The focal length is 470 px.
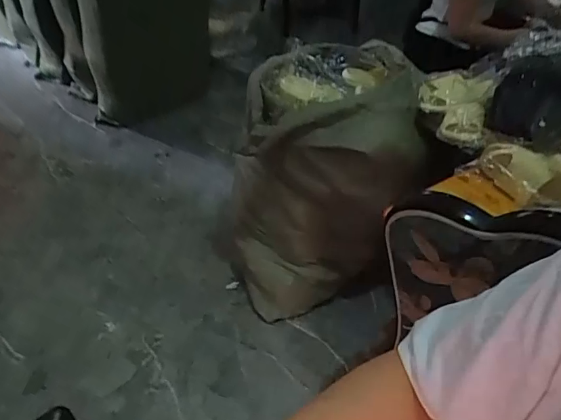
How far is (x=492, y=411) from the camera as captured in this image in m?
0.33

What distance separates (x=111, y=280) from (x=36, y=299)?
9.83 inches

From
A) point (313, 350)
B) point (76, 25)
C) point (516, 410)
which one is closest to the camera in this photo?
point (516, 410)

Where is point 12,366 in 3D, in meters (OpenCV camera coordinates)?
(-0.793, 0.462, 1.394)

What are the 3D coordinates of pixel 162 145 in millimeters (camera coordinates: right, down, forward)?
(-537, -291, 2137)

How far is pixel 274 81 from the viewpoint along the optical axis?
148.7 centimetres

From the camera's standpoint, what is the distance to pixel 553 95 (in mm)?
997

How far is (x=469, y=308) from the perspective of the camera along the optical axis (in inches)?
14.16

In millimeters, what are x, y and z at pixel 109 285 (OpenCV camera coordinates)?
(-610, 270, 1680)

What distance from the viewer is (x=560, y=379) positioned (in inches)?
10.66

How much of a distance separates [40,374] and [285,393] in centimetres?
71.8

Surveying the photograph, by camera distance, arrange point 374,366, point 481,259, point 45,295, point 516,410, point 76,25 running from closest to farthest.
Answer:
point 516,410 → point 374,366 → point 481,259 → point 45,295 → point 76,25

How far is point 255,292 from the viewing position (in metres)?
1.53

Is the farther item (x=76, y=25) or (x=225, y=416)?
(x=76, y=25)

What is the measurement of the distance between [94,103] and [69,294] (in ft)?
4.04

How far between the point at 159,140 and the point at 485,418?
2.03 meters

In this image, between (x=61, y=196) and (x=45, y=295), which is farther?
(x=61, y=196)

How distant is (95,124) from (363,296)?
1663mm

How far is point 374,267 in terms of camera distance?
1438 mm

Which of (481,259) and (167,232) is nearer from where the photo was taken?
(481,259)

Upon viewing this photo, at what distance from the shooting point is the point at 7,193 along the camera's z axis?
189.8 cm

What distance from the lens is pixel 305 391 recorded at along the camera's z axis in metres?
1.39

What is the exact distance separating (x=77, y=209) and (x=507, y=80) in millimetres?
1608
